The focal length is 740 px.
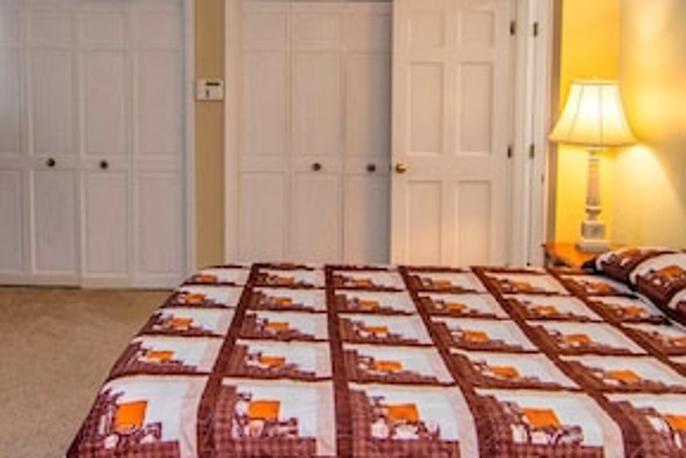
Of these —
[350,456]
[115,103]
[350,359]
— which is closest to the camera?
[350,456]

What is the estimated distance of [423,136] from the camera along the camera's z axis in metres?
4.42

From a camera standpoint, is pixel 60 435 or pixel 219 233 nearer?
pixel 60 435

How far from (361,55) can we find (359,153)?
62 cm

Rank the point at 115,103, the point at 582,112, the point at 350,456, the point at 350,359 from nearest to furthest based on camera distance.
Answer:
the point at 350,456, the point at 350,359, the point at 582,112, the point at 115,103

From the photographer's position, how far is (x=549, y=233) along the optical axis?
12.6 ft

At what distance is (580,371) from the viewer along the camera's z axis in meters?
1.91

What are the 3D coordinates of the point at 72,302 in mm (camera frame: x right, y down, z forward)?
(-1673, 444, 4534)

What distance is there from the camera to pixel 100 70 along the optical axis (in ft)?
15.3

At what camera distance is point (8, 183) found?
4787 mm

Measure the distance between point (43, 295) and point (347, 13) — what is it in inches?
104

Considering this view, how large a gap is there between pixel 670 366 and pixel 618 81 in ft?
6.57

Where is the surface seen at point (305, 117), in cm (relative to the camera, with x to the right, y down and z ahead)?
(-25, -73, 474)

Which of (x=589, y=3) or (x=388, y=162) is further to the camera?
(x=388, y=162)

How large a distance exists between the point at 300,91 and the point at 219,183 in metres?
0.79

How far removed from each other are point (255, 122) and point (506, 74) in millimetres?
1589

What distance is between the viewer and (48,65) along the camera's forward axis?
4.66 meters

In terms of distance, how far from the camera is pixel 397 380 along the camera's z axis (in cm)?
181

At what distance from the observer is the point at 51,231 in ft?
15.9

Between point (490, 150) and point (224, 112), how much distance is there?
5.46ft

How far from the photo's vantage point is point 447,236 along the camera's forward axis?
14.9 feet

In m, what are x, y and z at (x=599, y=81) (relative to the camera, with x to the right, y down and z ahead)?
(1.16, -0.68, 3.42)
